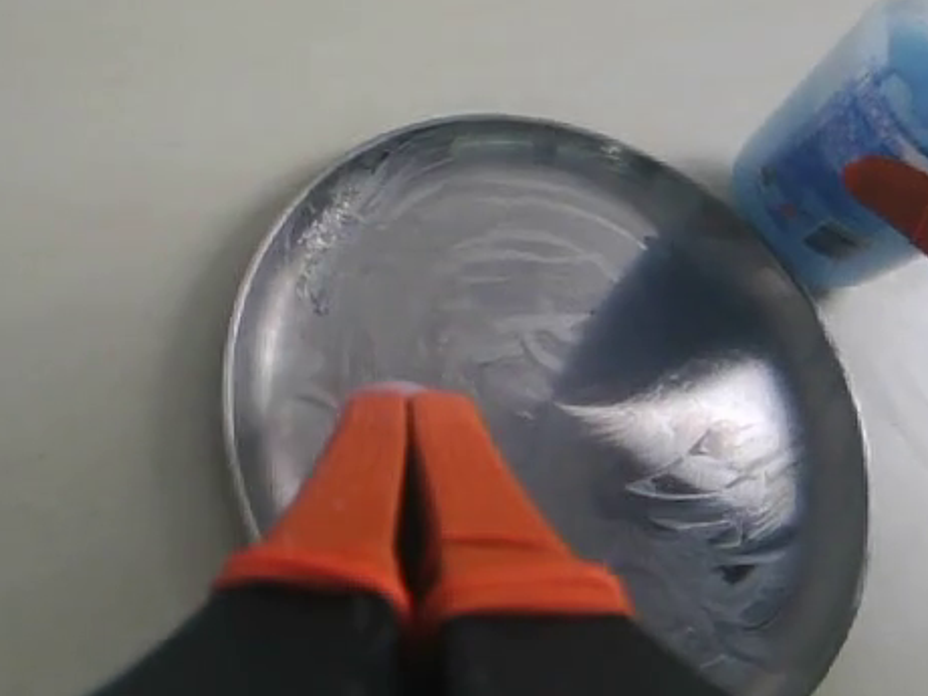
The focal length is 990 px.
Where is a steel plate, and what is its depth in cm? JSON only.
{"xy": [527, 267], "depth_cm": 42.2}
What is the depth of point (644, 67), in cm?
50.8
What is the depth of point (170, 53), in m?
0.445
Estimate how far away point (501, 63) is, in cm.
48.7
